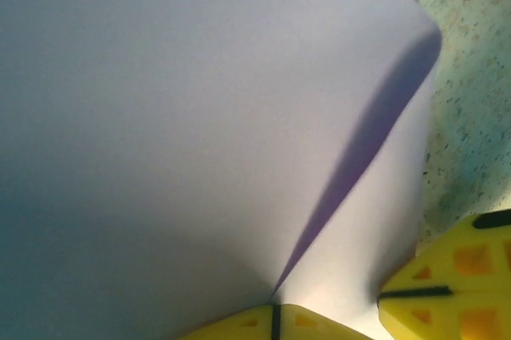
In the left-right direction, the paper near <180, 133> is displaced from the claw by 1.7 centimeters left.
